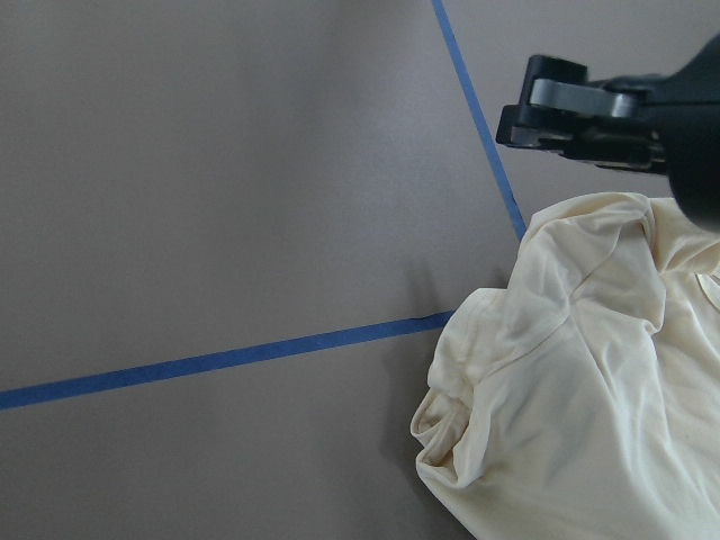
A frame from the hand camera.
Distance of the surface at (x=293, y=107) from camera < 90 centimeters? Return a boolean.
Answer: True
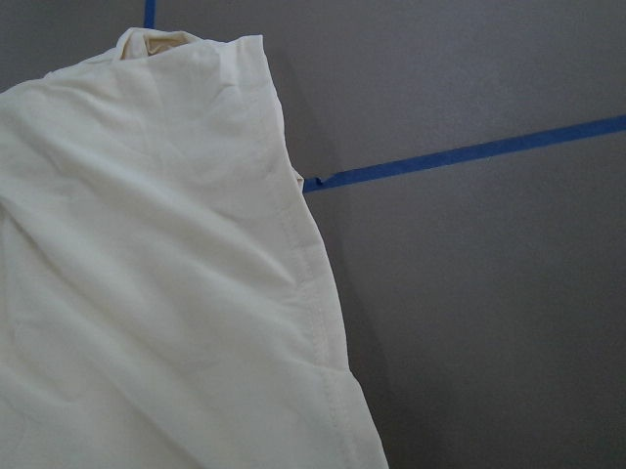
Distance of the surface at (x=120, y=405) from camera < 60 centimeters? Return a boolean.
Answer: True
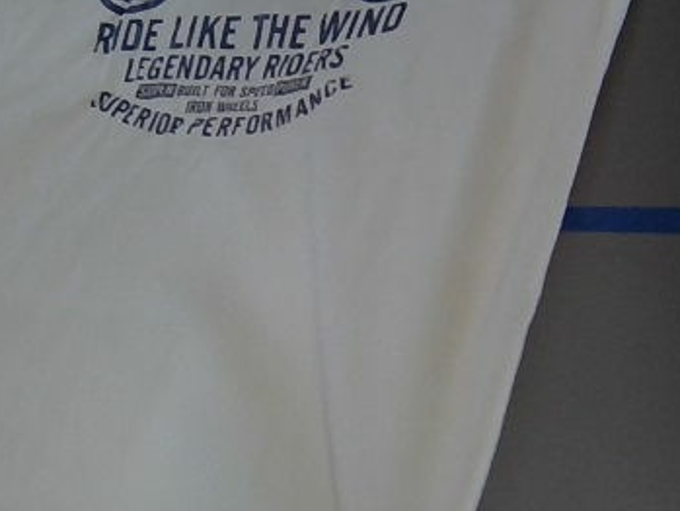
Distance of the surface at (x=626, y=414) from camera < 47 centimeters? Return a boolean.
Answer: True
